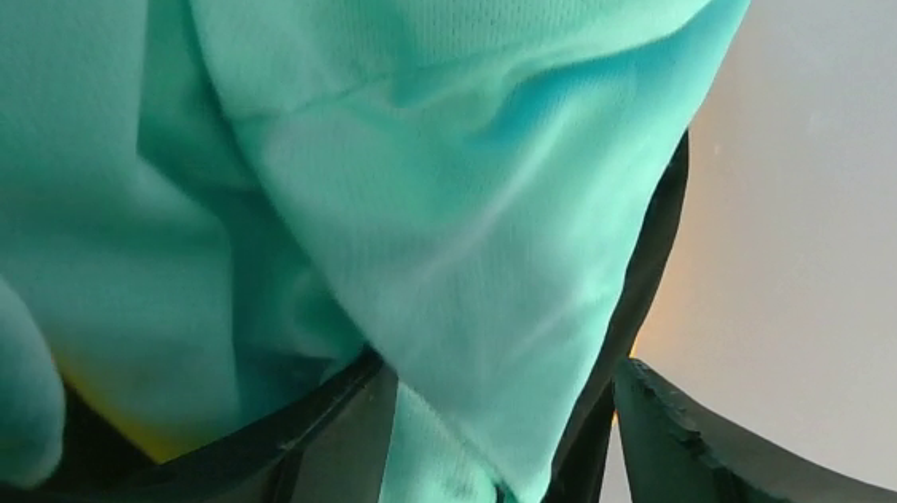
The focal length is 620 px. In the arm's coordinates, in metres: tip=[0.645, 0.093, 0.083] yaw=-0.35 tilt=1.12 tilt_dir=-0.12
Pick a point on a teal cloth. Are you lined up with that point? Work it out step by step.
Teal cloth: pixel (306, 134)
Spot straight below the gripper: (504, 372)
Gap right in the image ≈ -0.023 m
Gap up in the image ≈ 0.064 m
Image right, in the arm's axes = (cos(yaw), sin(yaw)) = (cos(-0.35), sin(-0.35)) = (0.939, -0.343)
Image up, in the arm's axes = (-sin(yaw), cos(yaw)) = (0.343, 0.939)
Move = gap right × image right + gap up × image up = -0.023 × (0.939, -0.343) + 0.064 × (0.343, 0.939) = (0.000, 0.068) m
Goal = tip + move = (0.645, 0.093) + (0.000, 0.068) = (0.645, 0.161) m
Length of the move = √(0.000² + 0.068²) = 0.068 m
Lined up (within 0.02 m)? 0.068 ≥ 0.02, so no
